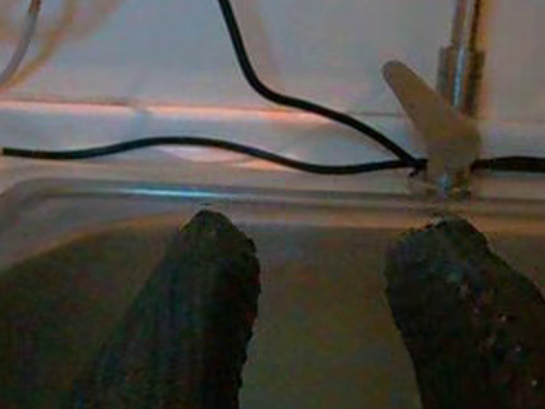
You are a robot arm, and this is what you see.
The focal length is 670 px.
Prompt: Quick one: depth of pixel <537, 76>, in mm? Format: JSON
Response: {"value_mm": 437}

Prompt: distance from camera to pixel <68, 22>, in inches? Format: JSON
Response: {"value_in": 16.8}

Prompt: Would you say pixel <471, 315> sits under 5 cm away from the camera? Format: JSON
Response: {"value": false}

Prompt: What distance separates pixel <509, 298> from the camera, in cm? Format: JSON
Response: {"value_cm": 7.7}

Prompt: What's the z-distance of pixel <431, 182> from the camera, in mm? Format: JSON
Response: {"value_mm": 403}

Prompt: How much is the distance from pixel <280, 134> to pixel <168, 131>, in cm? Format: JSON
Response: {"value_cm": 7.5}

